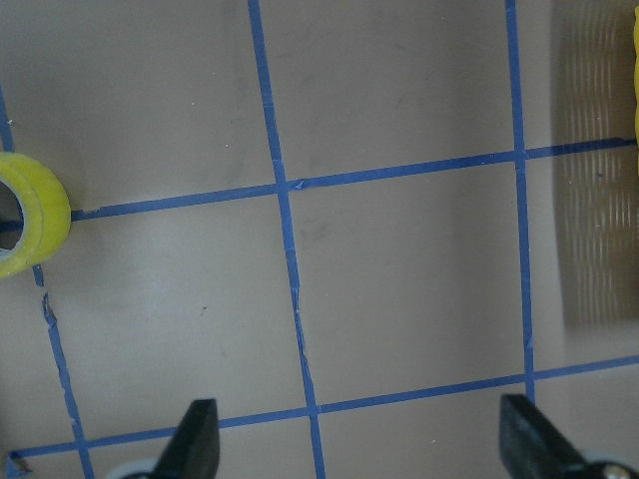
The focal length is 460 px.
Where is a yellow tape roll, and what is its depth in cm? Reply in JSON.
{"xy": [41, 195], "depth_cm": 40.0}
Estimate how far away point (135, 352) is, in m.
0.473
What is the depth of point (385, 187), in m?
0.457
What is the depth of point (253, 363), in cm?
48.3
